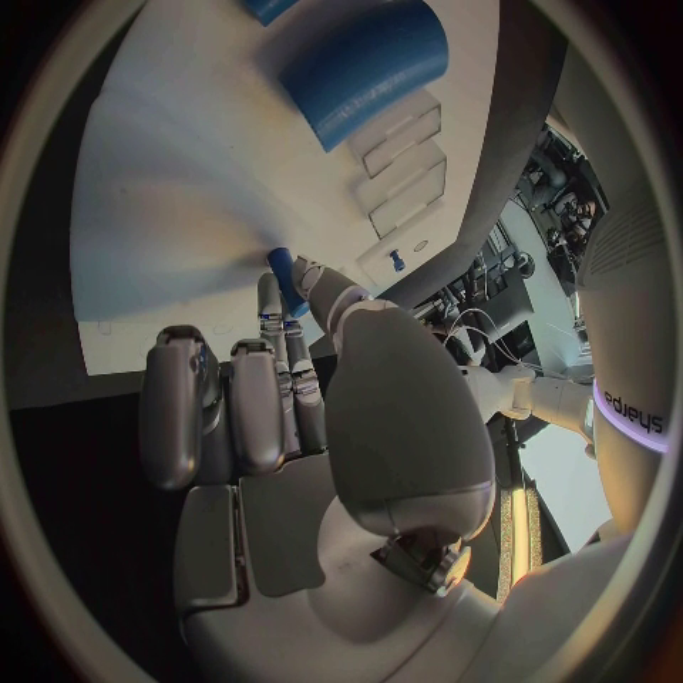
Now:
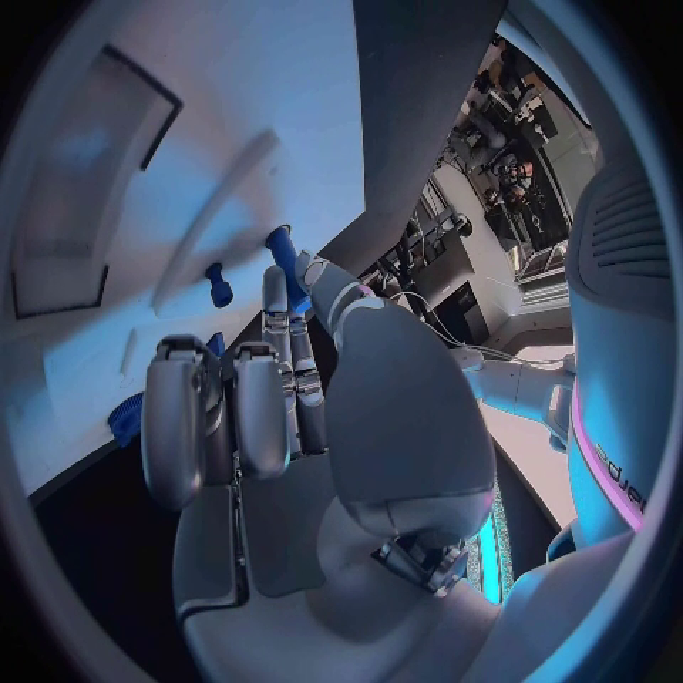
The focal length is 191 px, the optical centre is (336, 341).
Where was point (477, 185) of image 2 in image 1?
[540, 224]
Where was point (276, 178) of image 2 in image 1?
[434, 216]
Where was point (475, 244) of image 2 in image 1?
[536, 284]
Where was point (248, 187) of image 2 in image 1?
[426, 217]
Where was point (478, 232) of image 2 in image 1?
[540, 273]
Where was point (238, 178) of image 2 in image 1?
[424, 212]
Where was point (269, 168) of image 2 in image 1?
[434, 212]
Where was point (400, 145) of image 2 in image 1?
[482, 203]
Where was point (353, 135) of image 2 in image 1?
[463, 200]
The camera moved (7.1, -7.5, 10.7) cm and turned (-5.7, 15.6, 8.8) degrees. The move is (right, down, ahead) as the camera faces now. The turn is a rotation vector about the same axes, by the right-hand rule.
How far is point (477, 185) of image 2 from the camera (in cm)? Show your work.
Same point in image 1: (540, 224)
Lens distortion: too large to triangulate
Depth by eye: about 201.7 cm
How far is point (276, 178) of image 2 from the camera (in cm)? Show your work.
Same point in image 1: (434, 216)
Lens distortion: too large to triangulate
Depth by eye: about 8.5 cm
